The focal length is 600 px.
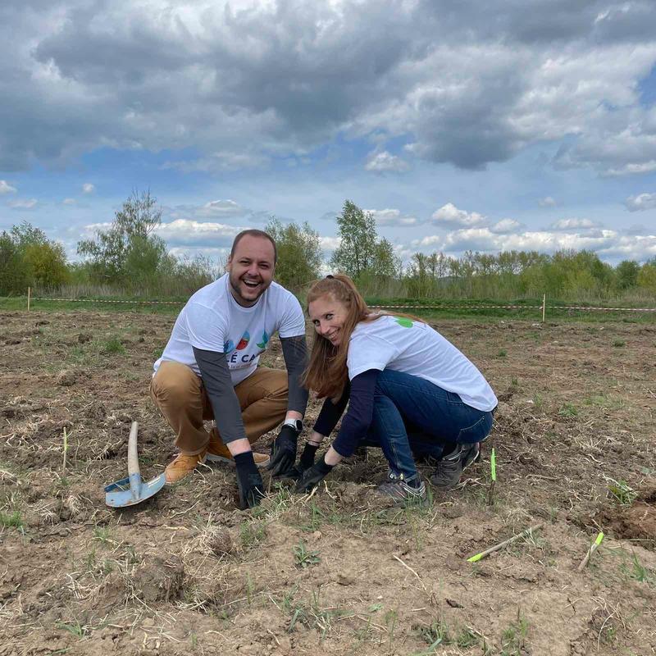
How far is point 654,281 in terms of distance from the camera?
85.7ft

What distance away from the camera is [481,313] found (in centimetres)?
1752

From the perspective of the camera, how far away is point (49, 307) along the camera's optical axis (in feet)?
63.8

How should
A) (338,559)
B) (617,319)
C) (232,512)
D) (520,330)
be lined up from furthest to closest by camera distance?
(617,319) > (520,330) > (232,512) > (338,559)

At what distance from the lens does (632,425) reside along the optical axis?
486cm

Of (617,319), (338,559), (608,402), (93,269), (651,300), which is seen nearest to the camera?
(338,559)

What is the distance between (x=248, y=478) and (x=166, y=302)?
16.6m

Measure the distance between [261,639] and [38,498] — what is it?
186 centimetres

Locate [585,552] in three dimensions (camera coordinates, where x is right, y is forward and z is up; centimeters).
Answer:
(113, 265, -99)

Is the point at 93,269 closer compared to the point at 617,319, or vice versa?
the point at 617,319

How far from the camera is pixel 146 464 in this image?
3859mm

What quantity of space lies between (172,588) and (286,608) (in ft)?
1.51

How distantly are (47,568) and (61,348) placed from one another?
619 cm

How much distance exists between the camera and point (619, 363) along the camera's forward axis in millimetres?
8156

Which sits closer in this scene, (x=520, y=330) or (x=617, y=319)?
(x=520, y=330)

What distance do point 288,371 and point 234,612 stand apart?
5.55ft

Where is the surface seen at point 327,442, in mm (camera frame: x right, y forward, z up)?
(-3, 4246, -810)

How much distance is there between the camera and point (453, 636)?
80.0 inches

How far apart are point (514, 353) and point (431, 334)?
21.2 ft

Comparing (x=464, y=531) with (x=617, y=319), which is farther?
(x=617, y=319)

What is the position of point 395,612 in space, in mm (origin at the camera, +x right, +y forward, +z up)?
(243, 2150, -1019)

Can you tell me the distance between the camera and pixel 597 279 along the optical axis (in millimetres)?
25375

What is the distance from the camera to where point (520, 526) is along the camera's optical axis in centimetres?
285
